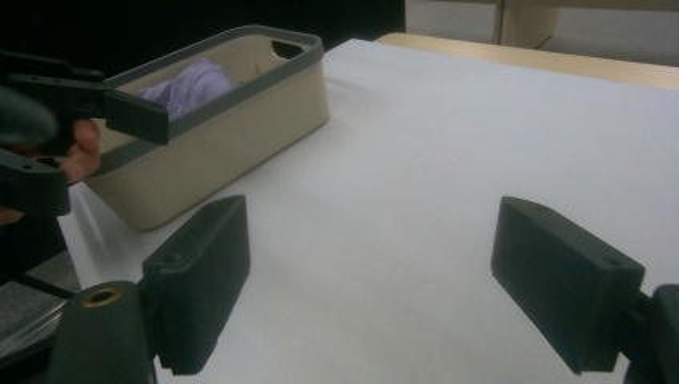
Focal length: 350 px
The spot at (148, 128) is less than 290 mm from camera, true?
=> Yes.
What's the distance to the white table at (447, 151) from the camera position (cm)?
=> 32.9 cm.
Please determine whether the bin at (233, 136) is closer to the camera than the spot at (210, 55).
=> Yes.
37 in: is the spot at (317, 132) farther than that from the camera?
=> No.
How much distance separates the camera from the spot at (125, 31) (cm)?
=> 82.9 cm.
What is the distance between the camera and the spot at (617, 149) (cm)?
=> 28.9 cm.
